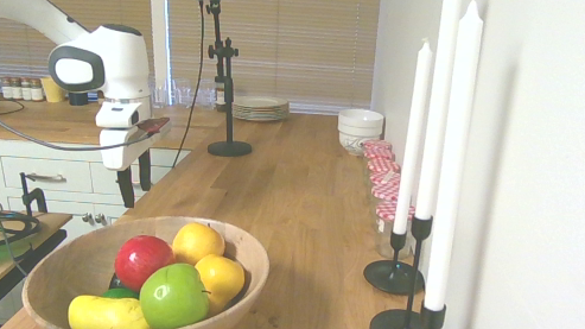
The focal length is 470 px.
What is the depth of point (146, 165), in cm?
100.4
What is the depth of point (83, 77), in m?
0.845
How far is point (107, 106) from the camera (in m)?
0.876
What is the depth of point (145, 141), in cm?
96.7
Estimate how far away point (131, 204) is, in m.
0.940
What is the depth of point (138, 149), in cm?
93.1
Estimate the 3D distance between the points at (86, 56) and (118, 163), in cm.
19.9
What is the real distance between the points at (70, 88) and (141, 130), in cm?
15.3
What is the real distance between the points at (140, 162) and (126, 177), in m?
0.100
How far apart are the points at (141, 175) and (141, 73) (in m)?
0.242
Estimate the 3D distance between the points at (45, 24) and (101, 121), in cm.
26.7
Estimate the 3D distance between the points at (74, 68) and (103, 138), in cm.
13.6
